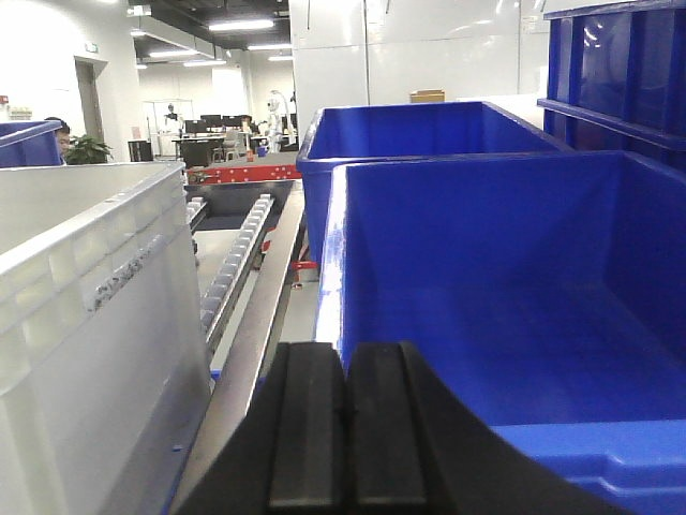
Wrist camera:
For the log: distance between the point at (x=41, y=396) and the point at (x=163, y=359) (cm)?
16.2 cm
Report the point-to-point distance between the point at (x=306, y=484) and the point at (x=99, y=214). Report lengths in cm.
26.4 cm
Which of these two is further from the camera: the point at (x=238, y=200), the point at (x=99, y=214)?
The point at (x=238, y=200)
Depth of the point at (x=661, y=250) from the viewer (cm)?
53.1 cm
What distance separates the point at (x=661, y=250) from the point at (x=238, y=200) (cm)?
83.1 cm
